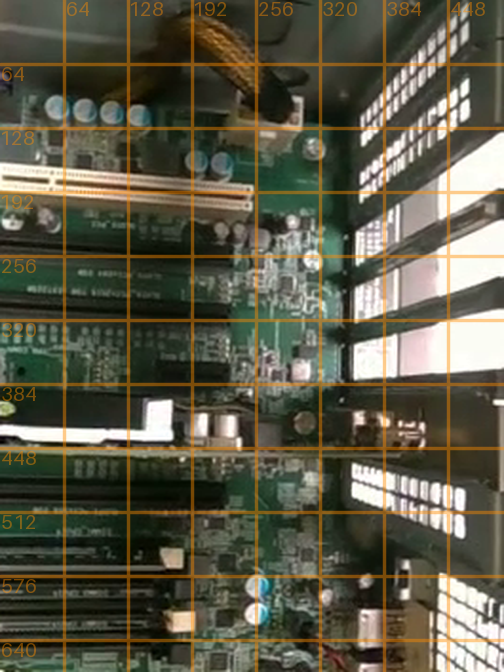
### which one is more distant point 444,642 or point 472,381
point 444,642

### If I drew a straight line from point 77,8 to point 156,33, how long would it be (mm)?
25

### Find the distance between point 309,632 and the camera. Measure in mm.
243

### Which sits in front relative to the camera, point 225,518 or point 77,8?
point 77,8

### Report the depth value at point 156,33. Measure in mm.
231

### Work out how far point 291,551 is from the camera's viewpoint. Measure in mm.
262

